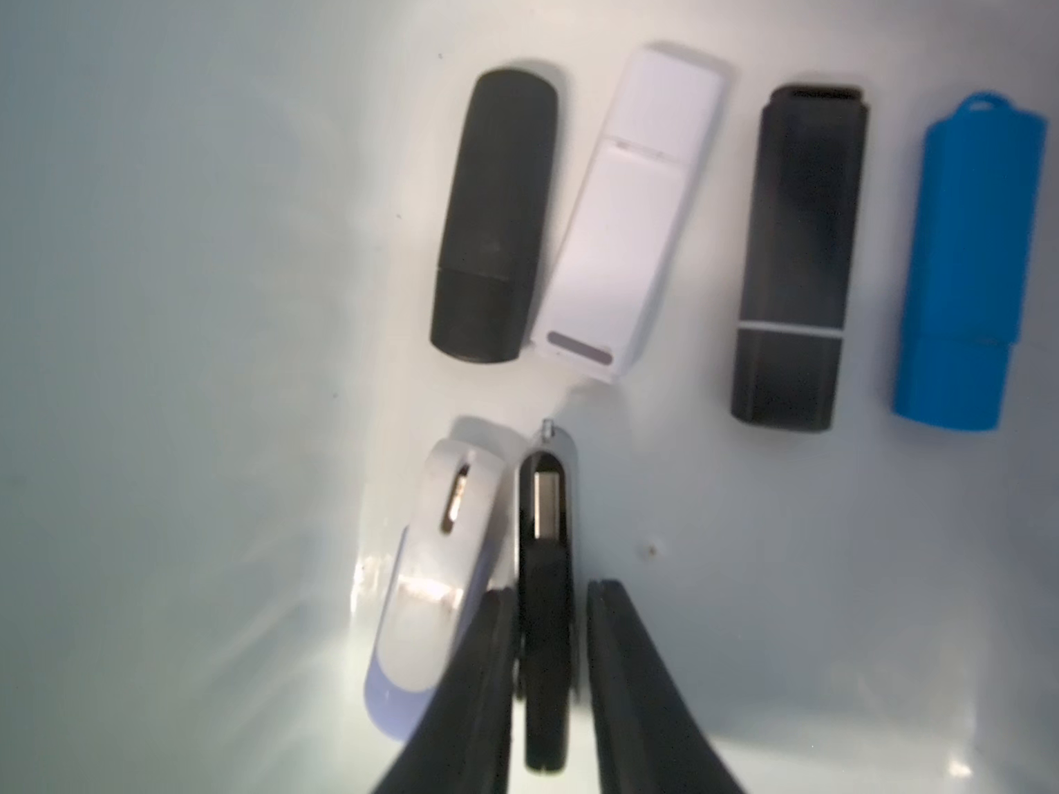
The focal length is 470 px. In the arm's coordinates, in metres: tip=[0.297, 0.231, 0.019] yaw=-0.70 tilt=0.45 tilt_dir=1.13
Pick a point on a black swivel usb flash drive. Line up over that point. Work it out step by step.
Black swivel usb flash drive: pixel (545, 611)
Going straight down, the gripper lands at: (543, 628)
Error right in the image ≈ 0.001 m
Error up in the image ≈ 0.007 m
Image right, in the arm's axes = (cos(yaw), sin(yaw)) = (cos(-0.70), sin(-0.70)) = (0.765, -0.644)
Image up, in the arm's axes = (-sin(yaw), cos(yaw)) = (0.644, 0.765)
Move = error right × image right + error up × image up = 0.001 × (0.765, -0.644) + 0.007 × (0.644, 0.765) = (0.005, 0.005) m
New position = tip + move = (0.297, 0.231) + (0.005, 0.005) = (0.302, 0.236) m
Distance to move = √(0.005² + 0.005²) = 0.007 m
Already lined up (within 0.02 m)? 0.007 < 0.02, so yes
